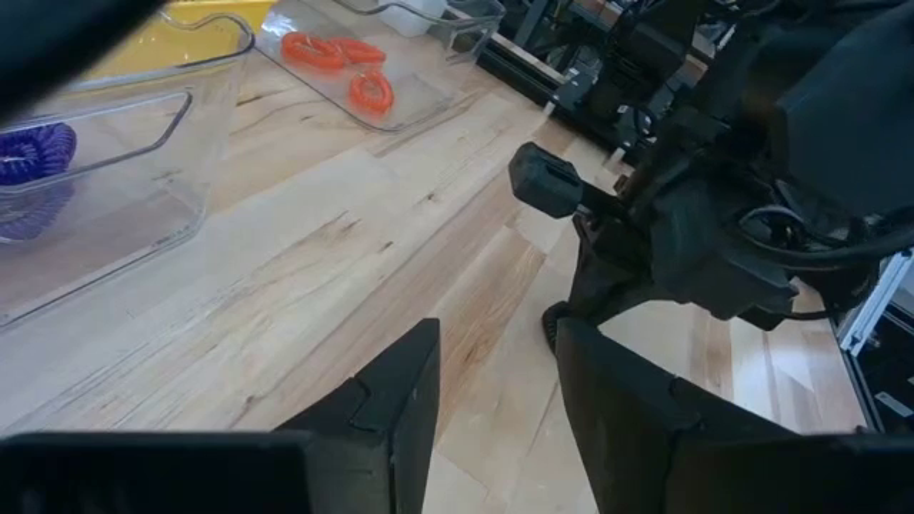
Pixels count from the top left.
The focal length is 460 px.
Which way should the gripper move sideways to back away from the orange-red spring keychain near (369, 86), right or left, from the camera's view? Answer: right
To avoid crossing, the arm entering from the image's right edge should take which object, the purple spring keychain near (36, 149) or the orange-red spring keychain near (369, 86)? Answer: the orange-red spring keychain
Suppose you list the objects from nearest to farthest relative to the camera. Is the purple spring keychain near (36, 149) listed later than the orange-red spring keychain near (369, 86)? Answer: no
